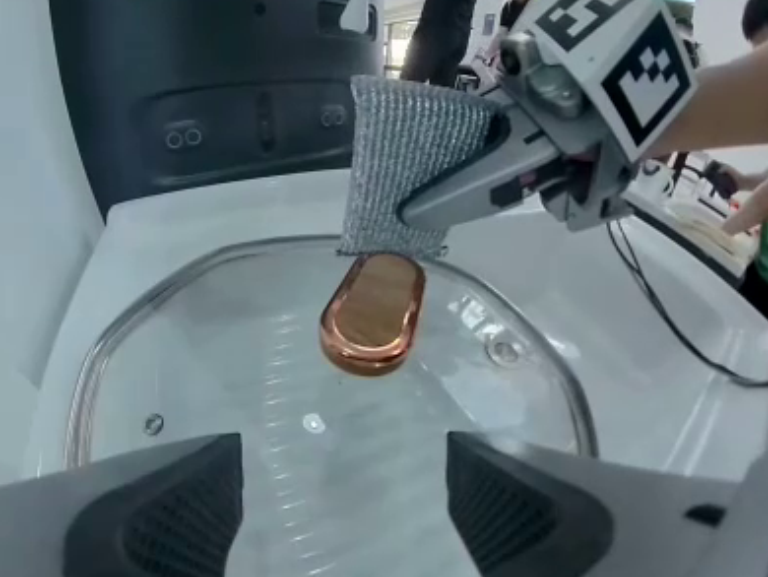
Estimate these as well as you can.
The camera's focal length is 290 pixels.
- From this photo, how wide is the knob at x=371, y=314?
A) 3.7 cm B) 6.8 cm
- A
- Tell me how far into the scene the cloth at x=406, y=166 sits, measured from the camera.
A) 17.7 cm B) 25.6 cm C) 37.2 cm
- A
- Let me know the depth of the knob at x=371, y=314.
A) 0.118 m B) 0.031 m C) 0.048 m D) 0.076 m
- A
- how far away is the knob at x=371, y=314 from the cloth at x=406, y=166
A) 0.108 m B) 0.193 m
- A
